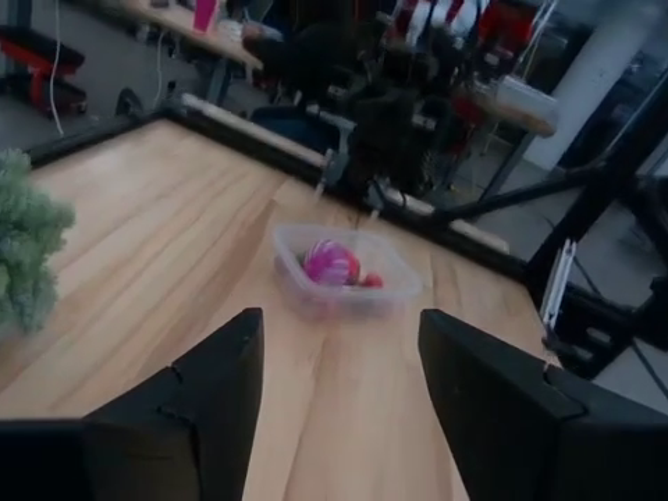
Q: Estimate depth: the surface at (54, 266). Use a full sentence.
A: The surface at (54, 266) has a depth from the camera of 39.7 cm.
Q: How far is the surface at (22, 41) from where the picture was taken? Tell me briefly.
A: The surface at (22, 41) is at a depth of 238.2 cm.
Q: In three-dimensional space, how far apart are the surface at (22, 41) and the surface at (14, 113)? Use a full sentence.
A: The actual distance between the surface at (22, 41) and the surface at (14, 113) is close to 41.3 cm.
